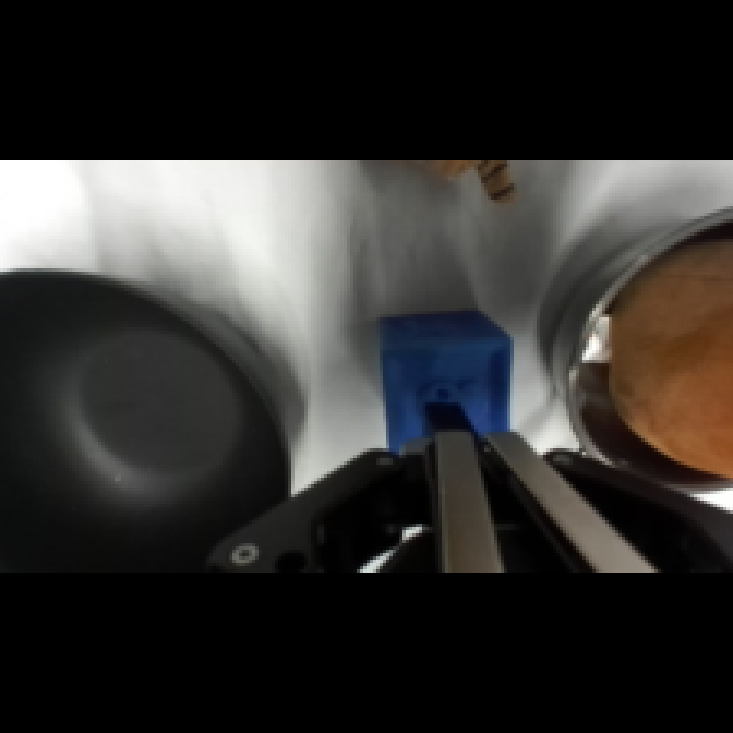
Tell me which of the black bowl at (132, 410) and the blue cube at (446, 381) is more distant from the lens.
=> the black bowl
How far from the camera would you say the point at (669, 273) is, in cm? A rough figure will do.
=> 17 cm
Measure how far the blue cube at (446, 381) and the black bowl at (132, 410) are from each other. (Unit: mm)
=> 183 mm
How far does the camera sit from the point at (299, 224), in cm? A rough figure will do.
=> 20 cm
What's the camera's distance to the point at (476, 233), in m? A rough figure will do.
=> 0.20 m
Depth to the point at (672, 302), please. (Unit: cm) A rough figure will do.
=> 17 cm
